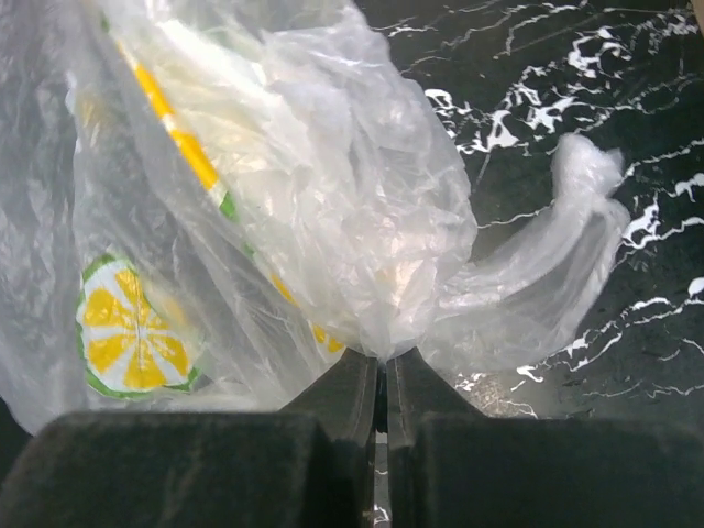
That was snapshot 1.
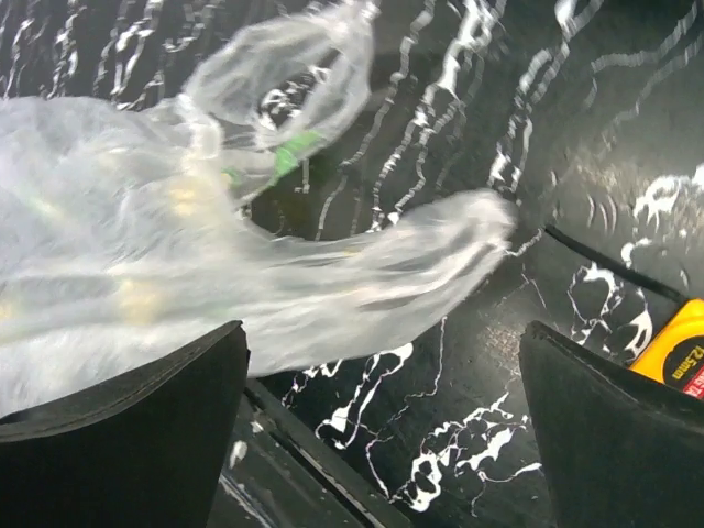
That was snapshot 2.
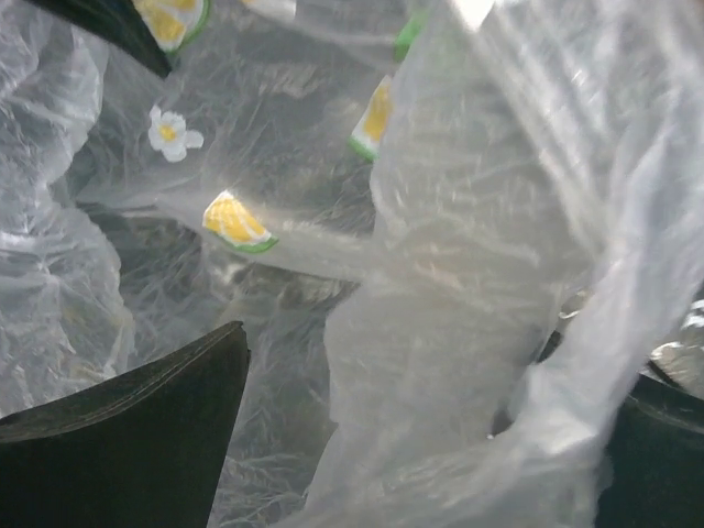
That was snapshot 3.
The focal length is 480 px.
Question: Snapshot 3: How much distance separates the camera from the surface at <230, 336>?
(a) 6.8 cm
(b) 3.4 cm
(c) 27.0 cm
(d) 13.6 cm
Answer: d

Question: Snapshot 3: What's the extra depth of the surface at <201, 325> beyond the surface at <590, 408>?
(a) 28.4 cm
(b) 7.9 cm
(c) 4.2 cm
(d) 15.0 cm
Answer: a

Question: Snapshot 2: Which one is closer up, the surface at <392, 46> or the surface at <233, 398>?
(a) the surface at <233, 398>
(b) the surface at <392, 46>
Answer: a

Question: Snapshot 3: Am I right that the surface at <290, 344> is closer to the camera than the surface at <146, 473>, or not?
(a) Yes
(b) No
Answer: b

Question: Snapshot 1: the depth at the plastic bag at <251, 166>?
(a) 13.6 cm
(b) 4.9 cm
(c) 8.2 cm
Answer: a

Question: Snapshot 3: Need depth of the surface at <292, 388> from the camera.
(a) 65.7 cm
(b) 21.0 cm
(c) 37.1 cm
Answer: c

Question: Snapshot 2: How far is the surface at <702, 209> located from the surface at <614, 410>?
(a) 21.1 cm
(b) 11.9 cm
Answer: a

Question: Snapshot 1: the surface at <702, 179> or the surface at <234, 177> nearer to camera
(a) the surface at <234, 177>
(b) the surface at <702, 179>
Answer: a

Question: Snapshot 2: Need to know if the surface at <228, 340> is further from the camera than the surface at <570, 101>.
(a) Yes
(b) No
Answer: b

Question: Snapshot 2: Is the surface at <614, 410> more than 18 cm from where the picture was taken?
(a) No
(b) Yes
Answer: a

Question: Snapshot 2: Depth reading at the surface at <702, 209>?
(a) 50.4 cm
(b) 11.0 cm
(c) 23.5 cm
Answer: c

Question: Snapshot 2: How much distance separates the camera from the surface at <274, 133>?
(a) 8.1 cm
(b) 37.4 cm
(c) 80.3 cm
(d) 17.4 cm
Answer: b

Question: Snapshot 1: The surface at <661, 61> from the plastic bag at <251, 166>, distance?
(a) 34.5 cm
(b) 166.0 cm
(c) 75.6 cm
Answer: a

